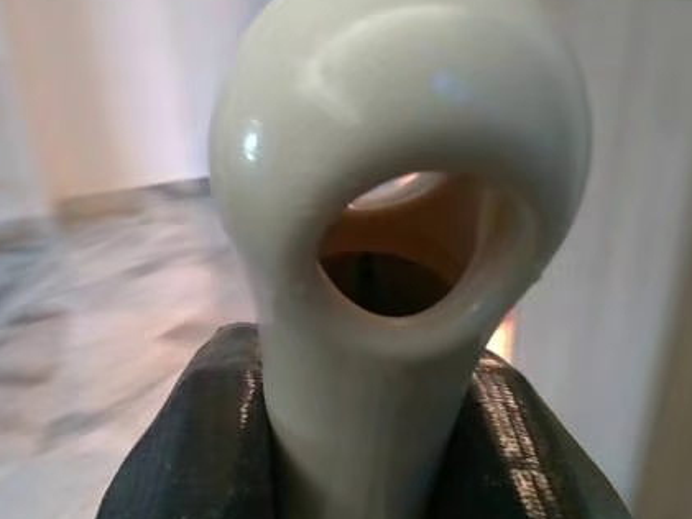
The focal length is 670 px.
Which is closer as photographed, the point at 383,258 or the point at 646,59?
the point at 383,258

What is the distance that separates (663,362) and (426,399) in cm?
89.4

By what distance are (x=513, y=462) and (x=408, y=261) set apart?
2.2 centimetres

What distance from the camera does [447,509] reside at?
2.80 inches

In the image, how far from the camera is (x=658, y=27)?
828mm

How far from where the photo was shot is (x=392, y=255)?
6.6cm

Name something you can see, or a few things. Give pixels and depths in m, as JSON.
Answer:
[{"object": "broom handle", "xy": [396, 222], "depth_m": 0.065}]

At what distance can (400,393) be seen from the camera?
0.061m

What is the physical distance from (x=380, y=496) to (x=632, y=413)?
947 mm

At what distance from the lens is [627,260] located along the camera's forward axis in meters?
0.896

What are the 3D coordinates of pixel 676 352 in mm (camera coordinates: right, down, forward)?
(408, 117, 857)

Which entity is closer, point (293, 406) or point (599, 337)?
point (293, 406)

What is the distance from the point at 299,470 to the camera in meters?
0.069

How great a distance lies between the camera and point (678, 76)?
811 mm

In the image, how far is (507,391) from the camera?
73 millimetres

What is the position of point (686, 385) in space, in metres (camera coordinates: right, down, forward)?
(0.433, 0.162, 0.880)

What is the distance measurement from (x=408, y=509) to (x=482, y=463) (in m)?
0.011
